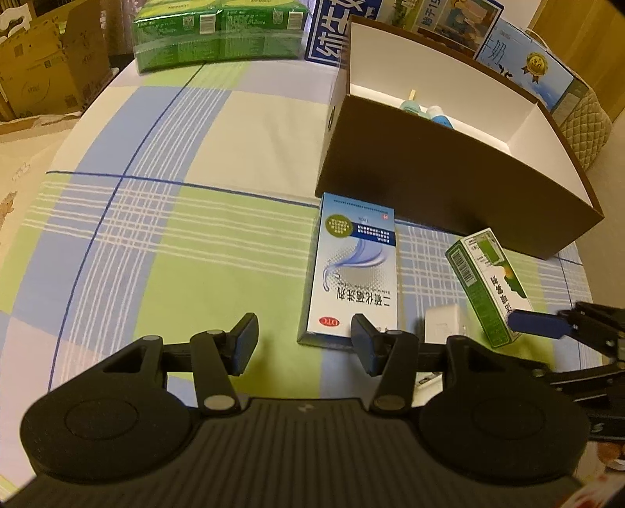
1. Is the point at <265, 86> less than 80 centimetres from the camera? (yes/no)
yes
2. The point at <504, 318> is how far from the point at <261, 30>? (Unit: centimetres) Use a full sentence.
Measured in 3D, the distance from the point at <261, 30> to the point at <504, 318> is 46.2 centimetres.
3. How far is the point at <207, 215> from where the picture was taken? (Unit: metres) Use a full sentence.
The depth of the point at <207, 215> is 0.244 metres.
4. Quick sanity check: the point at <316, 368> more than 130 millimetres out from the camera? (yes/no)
yes
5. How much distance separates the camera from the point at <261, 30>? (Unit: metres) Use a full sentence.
The estimated depth of the point at <261, 30> from the camera is 0.329 metres.
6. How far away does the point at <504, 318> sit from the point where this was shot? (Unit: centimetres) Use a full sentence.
In camera coordinates, the point at <504, 318> has a depth of 21.3 centimetres.
